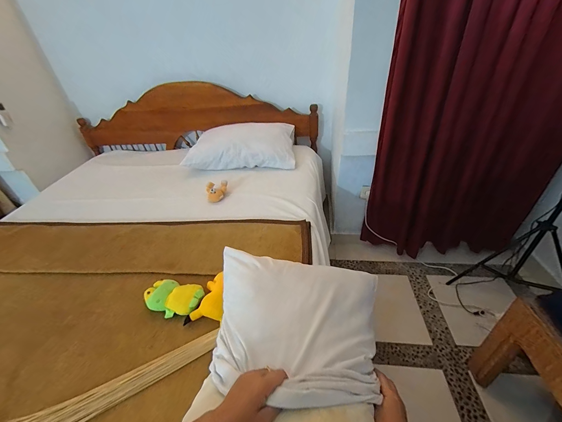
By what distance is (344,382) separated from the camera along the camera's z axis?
0.433 m

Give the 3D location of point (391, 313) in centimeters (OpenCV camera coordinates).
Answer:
(57.5, 53.0, 131.1)

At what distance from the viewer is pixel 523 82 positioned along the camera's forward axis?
1051 mm

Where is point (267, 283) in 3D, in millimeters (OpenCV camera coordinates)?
(-34, 180, 625)

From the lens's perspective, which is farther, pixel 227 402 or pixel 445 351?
pixel 445 351

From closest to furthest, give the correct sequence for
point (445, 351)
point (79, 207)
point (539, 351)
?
point (539, 351) < point (445, 351) < point (79, 207)

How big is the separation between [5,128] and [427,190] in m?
2.562

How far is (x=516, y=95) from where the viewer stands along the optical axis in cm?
107.7

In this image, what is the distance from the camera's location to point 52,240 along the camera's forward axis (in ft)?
3.841

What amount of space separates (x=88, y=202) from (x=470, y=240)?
7.588 feet

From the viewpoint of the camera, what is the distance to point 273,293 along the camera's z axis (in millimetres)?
598

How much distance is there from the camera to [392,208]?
4.732ft

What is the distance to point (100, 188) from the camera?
61.09 inches

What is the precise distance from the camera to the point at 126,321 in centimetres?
77.7

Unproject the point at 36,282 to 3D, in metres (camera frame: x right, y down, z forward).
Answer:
(-0.950, 0.279, 0.979)

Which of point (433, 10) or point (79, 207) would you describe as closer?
point (433, 10)

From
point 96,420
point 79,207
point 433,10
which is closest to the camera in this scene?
point 96,420

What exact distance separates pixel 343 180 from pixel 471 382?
3.511 feet

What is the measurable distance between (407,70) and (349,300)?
97.8 centimetres

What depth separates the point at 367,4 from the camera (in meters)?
0.971

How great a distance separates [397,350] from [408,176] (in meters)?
0.831

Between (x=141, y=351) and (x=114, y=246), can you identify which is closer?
(x=141, y=351)

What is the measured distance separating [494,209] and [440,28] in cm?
99.5
